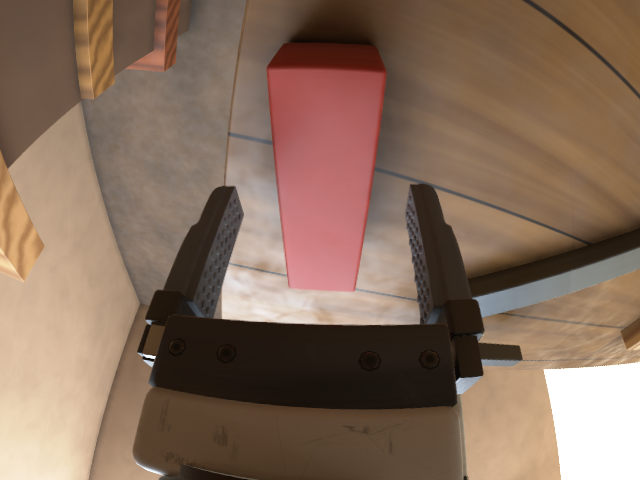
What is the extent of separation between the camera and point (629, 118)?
11.3cm

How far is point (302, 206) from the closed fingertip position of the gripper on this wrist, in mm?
13

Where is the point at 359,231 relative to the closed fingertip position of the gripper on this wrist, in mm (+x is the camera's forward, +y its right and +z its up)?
(20, 18, -13)

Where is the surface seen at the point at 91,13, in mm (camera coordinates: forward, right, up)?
(306, -340, 337)

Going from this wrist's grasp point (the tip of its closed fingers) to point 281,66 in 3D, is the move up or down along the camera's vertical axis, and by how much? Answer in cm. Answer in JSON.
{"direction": "up", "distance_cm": 4.0}

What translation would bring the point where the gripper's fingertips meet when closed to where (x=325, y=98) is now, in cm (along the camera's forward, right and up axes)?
(-2.8, 0.1, 3.1)

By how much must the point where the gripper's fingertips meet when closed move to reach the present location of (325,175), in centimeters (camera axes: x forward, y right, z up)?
(-0.3, 0.1, 0.9)

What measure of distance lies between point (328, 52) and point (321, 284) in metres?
0.123

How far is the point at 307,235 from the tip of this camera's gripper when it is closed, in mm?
29

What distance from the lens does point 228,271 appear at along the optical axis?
24.1 centimetres

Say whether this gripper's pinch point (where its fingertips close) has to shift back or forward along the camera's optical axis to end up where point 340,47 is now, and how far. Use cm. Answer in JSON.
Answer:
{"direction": "back", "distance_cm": 2.0}

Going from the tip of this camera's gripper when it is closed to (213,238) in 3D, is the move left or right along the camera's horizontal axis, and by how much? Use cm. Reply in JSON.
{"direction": "left", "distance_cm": 3.7}

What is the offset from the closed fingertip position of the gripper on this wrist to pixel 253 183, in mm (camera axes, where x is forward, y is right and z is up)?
(46, -38, 15)

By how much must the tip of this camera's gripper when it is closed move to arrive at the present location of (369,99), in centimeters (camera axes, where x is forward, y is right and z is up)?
(-2.9, 1.6, 3.1)

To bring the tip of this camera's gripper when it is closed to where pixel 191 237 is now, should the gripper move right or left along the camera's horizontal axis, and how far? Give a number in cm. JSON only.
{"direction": "left", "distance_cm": 4.6}

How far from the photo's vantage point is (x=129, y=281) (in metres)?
1.748

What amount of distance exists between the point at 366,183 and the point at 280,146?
3.8cm

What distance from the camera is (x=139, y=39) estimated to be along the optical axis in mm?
513

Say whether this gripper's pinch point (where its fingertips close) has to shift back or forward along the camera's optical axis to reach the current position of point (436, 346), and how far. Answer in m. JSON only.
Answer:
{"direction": "back", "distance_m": 0.065}

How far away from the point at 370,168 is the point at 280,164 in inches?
1.39
